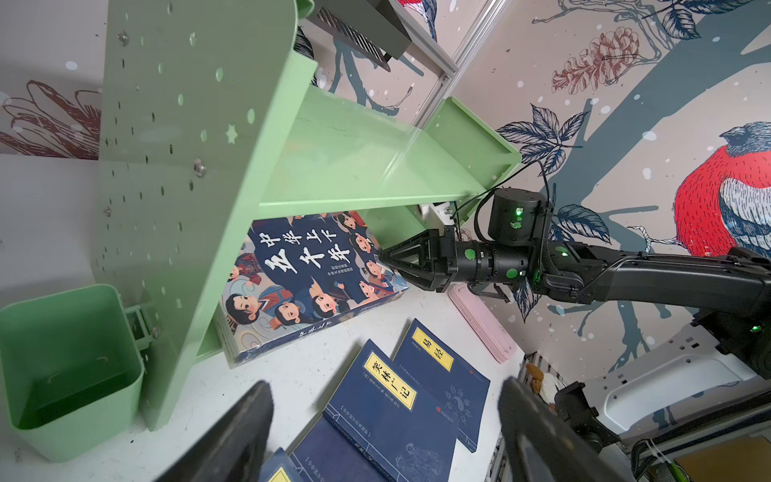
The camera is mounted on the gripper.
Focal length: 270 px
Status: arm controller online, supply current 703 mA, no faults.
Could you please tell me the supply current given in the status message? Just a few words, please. 703 mA
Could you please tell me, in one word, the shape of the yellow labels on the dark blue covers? Rectangular
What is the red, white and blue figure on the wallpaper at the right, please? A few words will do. A printed bird
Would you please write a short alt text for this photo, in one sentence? A black robotic hand reaches toward a green desktop shelf with books on a white surface.
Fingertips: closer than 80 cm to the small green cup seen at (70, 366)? yes
